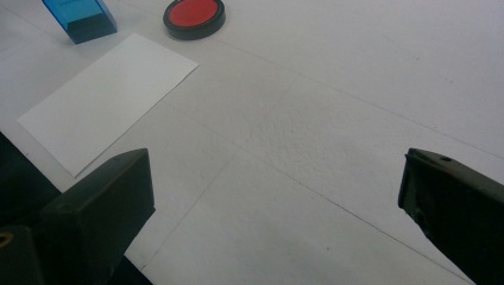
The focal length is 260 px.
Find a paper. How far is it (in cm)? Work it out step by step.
Location: (109, 99)
Opposite edges: (46, 148), (162, 46)
Size in pixels = sqrt((162 - 46)^2 + (148 - 46)^2) = 154 px
Physical size: about 14.7 cm
Depth = focal length * physical size / size in pixels = 260 * 14.7 / 154 = 24.8 cm
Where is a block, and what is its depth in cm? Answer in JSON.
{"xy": [80, 19], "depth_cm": 27.4}
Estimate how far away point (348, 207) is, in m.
0.173
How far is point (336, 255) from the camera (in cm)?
15.9
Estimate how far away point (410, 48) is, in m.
0.241
